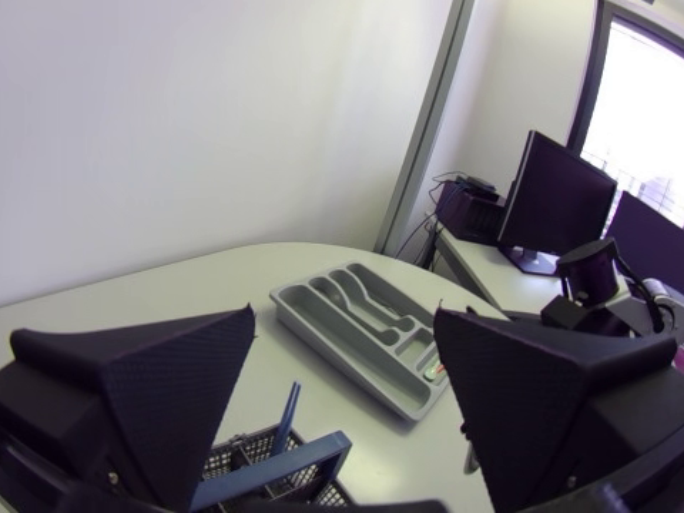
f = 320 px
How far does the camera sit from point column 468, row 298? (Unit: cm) About 91.1cm
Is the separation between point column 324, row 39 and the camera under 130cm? Yes
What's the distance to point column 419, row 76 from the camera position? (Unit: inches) About 43.9in
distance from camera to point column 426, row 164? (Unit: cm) About 90.0cm
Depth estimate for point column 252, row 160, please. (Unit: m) About 0.745m
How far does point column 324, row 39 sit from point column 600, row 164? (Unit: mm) About 2155mm
